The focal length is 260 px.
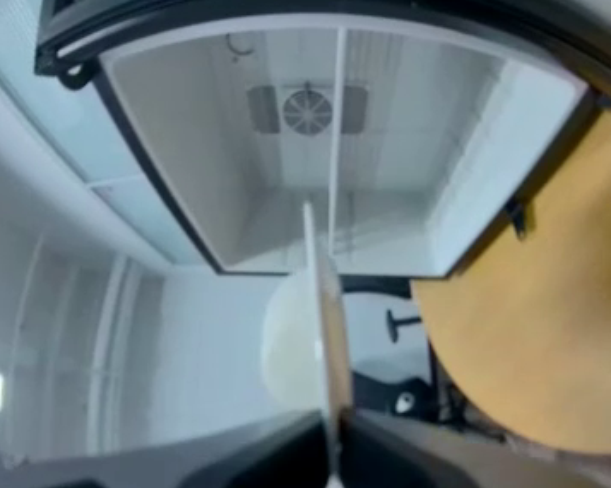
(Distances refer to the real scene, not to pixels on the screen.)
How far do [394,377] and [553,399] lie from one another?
6.067 ft

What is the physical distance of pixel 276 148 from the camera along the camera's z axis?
475 mm

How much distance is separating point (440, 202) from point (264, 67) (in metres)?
0.359

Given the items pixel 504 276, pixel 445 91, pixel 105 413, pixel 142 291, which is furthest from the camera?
pixel 142 291

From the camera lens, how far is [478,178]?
12.21 inches

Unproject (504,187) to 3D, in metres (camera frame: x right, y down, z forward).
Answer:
(0.233, -0.076, 0.258)

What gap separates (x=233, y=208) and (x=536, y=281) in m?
0.477

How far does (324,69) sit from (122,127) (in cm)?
27.5

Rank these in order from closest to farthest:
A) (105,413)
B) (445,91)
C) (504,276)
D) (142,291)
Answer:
(504,276) < (445,91) < (105,413) < (142,291)

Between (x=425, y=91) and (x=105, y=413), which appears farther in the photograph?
(x=105, y=413)

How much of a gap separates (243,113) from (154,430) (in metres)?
2.418

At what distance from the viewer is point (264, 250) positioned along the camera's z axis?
46.4cm

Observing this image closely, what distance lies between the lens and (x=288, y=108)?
1.322 ft

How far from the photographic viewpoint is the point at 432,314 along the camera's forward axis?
54.6cm

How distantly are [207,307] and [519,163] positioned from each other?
223.7 cm

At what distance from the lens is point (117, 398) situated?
1607 mm

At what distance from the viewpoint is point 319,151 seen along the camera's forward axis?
0.475 metres

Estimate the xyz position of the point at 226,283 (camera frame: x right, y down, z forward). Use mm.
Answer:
(-683, 327, 2173)

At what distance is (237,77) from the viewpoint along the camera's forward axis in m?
0.368

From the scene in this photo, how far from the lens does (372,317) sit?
1.998m

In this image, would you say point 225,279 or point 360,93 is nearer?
point 360,93

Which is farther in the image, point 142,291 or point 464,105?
point 142,291

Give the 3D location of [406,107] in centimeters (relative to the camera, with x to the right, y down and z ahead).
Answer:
(15.5, -22.3, 37.8)
